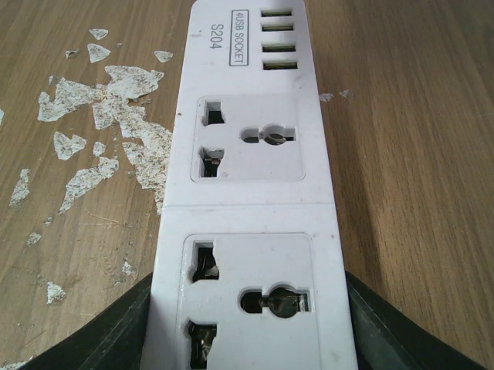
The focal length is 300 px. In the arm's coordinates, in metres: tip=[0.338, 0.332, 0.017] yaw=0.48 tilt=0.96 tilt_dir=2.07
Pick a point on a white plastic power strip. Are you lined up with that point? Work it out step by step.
White plastic power strip: pixel (249, 288)
Spot straight below the gripper: (249, 289)
Error right in the picture ≈ 0.001 m
Error up in the picture ≈ -0.004 m
Picture right, in the arm's axes = (cos(yaw), sin(yaw)) = (cos(0.48), sin(0.48)) = (0.887, 0.462)
Picture up, in the arm's axes = (-sin(yaw), cos(yaw)) = (-0.462, 0.887)
Move = error right × picture right + error up × picture up = 0.001 × (0.887, 0.462) + (-0.004) × (-0.462, 0.887) = (0.003, -0.003) m
Goal = tip + move = (0.338, 0.332) + (0.003, -0.003) = (0.341, 0.329) m
Length of the move = √(0.003² + (-0.003)²) = 0.004 m
Lined up (within 0.02 m)? 0.004 < 0.02, so yes
